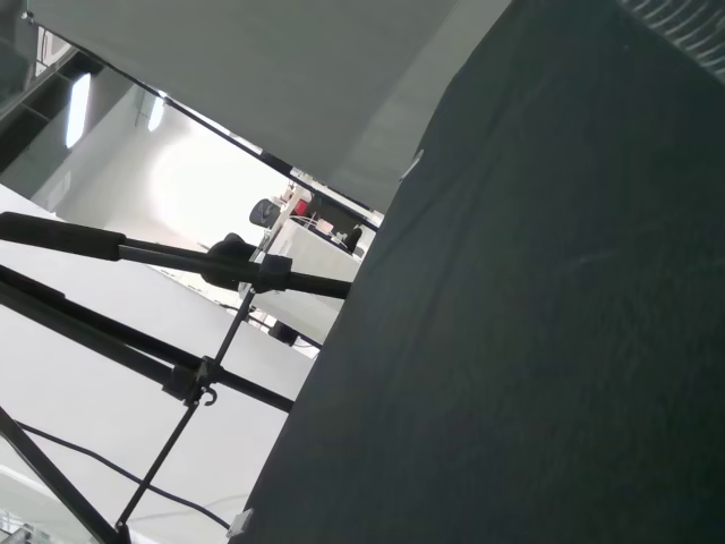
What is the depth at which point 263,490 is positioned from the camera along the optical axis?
1.718 ft

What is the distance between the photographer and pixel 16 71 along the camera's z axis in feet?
19.38

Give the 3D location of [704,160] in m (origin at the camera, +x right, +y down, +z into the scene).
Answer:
(0.104, -0.035, 0.215)

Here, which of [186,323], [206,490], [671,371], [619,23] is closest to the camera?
[671,371]

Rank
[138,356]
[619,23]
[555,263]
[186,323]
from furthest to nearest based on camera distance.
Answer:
[186,323] > [138,356] > [619,23] > [555,263]

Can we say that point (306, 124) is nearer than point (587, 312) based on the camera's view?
No

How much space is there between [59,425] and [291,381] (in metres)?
0.96

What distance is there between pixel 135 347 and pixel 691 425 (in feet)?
2.64

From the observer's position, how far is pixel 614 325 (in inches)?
8.22

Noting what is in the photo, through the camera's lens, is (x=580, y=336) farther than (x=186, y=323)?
No

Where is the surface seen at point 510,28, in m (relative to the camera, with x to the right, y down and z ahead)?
(0.139, -0.236, 0.671)

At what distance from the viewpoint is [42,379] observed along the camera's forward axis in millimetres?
1929

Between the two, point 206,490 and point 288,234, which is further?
point 288,234

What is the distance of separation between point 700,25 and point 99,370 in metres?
1.98

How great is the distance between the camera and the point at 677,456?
156mm

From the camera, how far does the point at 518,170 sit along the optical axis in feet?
1.27

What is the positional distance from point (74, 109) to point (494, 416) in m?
6.72

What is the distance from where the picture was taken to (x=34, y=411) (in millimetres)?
1885

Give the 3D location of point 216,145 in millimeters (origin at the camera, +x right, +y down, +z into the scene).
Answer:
(-1362, -1171, 6356)

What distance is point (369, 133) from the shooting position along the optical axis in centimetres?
214.9

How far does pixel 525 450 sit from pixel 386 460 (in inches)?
4.57

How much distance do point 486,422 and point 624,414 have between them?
75 millimetres

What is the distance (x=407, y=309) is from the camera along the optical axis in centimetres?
43.7
